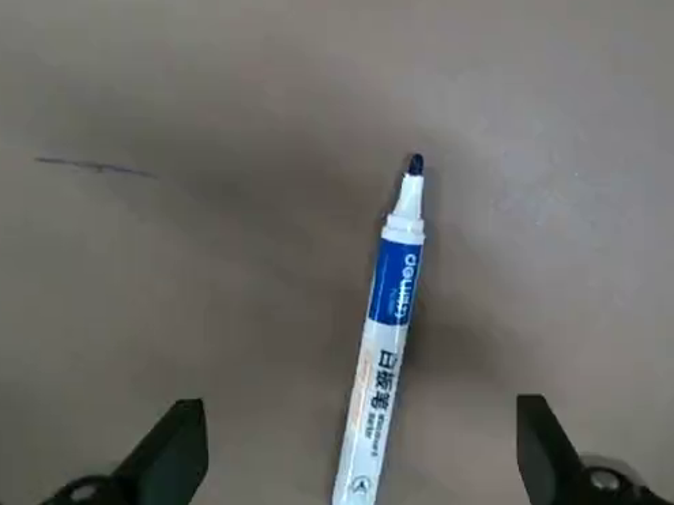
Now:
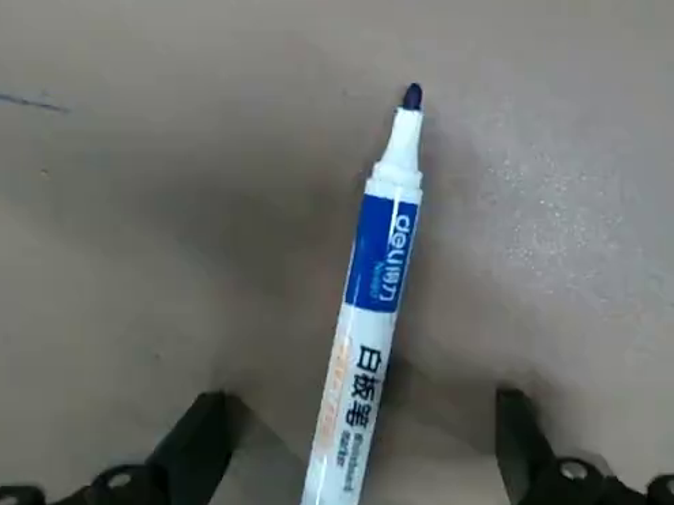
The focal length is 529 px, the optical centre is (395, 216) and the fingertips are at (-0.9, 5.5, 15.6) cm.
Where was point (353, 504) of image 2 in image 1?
[379, 463]
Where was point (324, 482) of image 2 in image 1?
[356, 450]
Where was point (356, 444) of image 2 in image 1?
[379, 422]
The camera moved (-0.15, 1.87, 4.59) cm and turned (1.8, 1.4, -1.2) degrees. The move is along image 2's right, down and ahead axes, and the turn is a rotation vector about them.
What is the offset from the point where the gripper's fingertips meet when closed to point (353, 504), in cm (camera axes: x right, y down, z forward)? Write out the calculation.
Same point in image 1: (379, 463)
Lens distortion: small, but there's too little parallax to triangulate reliably
Estimated depth ~ 13.9 cm
Right of the camera = (x - centre x) * depth / focal length = (353 - 395) * 13.9 / 529 = -1.1 cm
Down from the camera = (y - centre y) * depth / focal length = (504 - 216) * 13.9 / 529 = 7.6 cm
From the fingertips = (right, down, depth) - fingertips = (-1.1, 7.6, 13.9) - (-0.9, 5.5, 15.6) = (-0.2, 2.1, -1.7) cm
If I closed now, would that point be between the fingertips? no
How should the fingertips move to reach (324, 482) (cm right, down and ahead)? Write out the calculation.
Same point in image 1: (356, 450)
Lens distortion: small
With the camera's turn undone = (356, 450) rotated by (-1.8, -1.4, 1.2) degrees = (337, 470)
Disparity in x = 337 - 324 = 13 px
Pixels from centre = 337 - 395 = -58 px
Depth = (focal length * move right - pixels from centre * move ahead) / disparity = (529 * (-0.15) - (-58) * 4.59) / 13 = (-79.35 - (-266.22)) / 13 = 186.87 / 13 = 14.4 cm
Right of the camera = (x - centre x) * depth / focal length = (324 - 395) * 14.4 / 529 = -1.9 cm
Down from the camera = (y - centre y) * depth / focal length = (482 - 216) * 14.4 / 529 = 7.2 cm
From the fingertips = (right, down, depth) - fingertips = (-1.9, 7.2, 14.4) - (-0.9, 5.5, 15.6) = (-1.0, 1.7, -1.2) cm
If I closed now, would that point be between the fingertips? maybe
